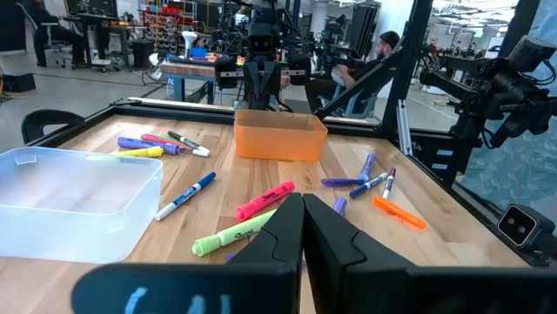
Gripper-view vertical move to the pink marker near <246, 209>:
down
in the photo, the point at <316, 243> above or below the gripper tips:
below
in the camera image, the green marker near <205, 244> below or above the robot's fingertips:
below
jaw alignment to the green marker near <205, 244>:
left 0.094 m, then down 0.140 m
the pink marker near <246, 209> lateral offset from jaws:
left 0.056 m
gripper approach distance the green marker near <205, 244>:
0.165 m
